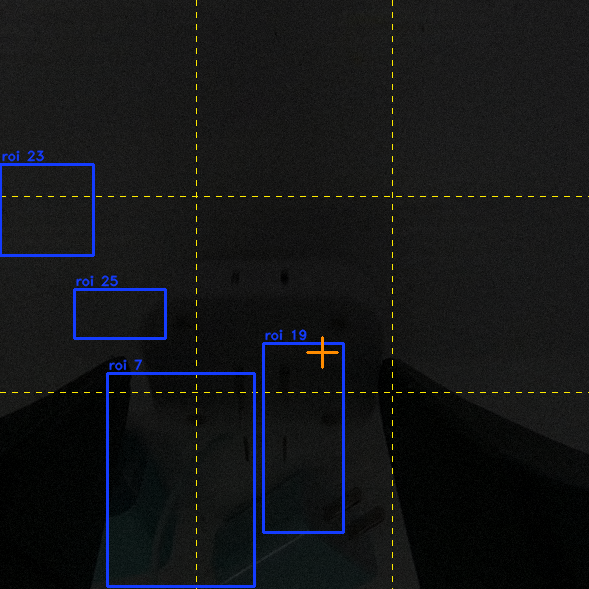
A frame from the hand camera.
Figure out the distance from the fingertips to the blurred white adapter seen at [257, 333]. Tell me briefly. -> 2.2 cm away.
